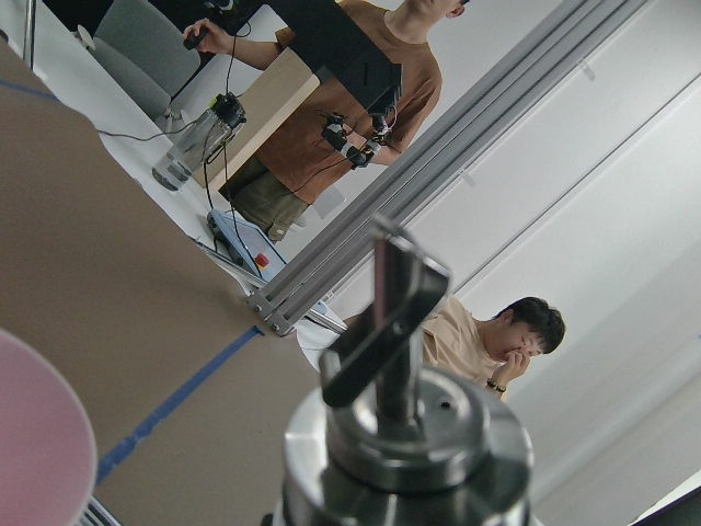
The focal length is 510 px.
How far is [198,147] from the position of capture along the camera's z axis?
1.050 m

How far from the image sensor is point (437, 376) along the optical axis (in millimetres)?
198

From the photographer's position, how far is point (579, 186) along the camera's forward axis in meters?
2.462

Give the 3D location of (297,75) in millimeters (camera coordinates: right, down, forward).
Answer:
(-133, -455, 1237)

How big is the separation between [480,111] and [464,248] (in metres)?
2.007

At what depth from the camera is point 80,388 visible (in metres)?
0.334

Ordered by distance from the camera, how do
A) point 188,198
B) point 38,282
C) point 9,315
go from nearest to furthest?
point 9,315, point 38,282, point 188,198

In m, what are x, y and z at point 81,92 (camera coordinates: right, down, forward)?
(-0.580, -0.362, 1.084)

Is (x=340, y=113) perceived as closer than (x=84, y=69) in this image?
No

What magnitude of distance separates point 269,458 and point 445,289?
0.338 m

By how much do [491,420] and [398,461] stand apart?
0.042 m

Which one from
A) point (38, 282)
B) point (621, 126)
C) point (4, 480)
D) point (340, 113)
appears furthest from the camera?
point (621, 126)

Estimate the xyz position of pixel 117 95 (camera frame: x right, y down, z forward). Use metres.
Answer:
(-0.591, -0.417, 1.277)

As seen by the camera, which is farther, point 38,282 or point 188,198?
point 188,198

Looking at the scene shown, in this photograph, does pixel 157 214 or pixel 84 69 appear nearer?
pixel 157 214

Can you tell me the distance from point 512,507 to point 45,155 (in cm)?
55.9

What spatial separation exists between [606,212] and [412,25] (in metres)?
1.424

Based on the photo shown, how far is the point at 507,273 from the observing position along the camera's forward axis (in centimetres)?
254.4

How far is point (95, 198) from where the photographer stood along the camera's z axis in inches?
21.51

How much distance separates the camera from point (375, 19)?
5.585 ft

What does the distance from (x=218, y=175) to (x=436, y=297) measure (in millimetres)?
1179

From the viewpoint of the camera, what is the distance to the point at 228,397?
1.524ft

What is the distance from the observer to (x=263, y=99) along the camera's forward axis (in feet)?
4.104
